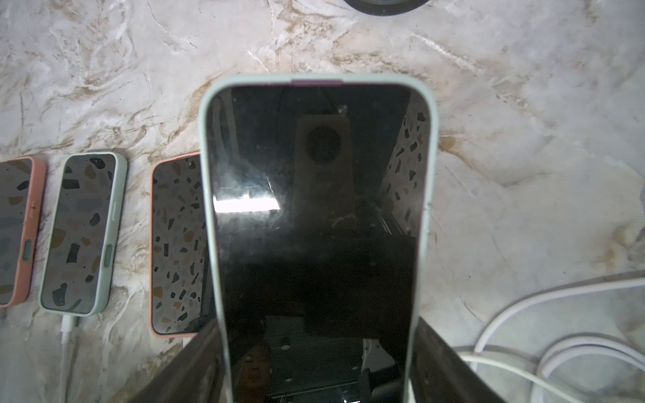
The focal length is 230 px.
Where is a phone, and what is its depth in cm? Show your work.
Position in the image: (313, 217)
Endpoints: (208, 237), (428, 237)
Apparent size = 428 - 208 = 220 px
Real size ≈ 7.7 cm
Distance = focal length · real size / apparent size = 230 · 7.7 / 220 = 8.1 cm
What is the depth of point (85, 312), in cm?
20.9
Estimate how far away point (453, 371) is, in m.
0.065
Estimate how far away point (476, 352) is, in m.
0.154
